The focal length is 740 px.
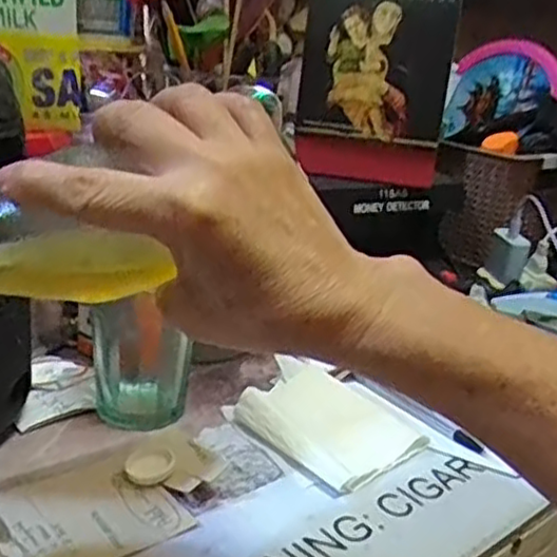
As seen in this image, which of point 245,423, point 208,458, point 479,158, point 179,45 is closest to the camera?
point 208,458

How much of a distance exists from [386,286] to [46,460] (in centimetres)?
25.5

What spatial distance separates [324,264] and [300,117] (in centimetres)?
42.5

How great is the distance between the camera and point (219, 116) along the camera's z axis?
30.3 cm

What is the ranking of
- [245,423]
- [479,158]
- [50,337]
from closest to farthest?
1. [245,423]
2. [50,337]
3. [479,158]

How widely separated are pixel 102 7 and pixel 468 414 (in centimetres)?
63.7

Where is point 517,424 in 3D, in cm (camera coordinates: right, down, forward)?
(9.0, 5.5, 27.4)

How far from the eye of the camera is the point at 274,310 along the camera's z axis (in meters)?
0.28

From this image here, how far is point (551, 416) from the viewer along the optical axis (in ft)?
0.89

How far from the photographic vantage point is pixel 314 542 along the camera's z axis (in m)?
0.39

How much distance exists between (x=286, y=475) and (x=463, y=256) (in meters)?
0.46

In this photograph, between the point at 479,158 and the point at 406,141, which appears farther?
the point at 479,158

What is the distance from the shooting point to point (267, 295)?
275 mm

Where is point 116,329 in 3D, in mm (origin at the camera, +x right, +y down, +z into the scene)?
(-99, 31, 450)

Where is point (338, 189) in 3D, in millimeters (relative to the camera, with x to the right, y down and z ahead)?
(53, -79, 661)

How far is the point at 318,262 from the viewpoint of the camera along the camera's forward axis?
283 millimetres

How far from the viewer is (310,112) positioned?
679 mm

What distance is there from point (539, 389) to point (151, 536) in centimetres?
21.6

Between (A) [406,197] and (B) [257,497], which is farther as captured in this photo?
(A) [406,197]

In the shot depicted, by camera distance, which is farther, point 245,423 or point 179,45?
point 179,45

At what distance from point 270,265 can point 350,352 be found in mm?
46

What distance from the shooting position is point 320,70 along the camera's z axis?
65.8cm

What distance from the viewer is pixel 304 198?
11.71 inches
